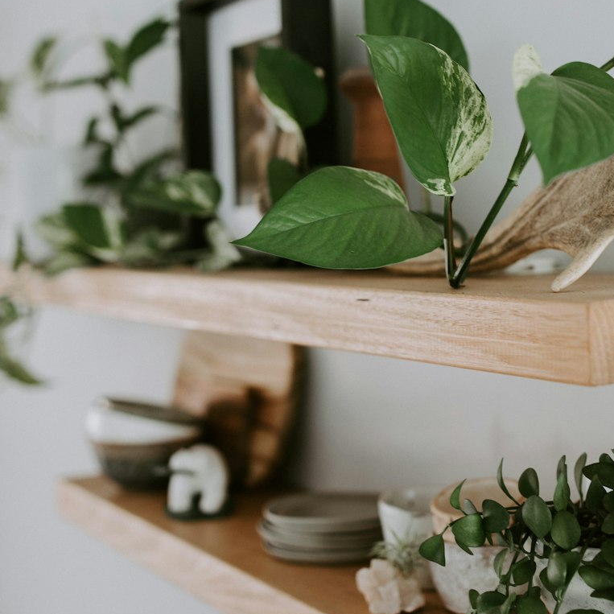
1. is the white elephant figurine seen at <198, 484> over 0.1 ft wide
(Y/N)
Y
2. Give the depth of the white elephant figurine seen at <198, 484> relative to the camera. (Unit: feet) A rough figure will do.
About 5 ft.
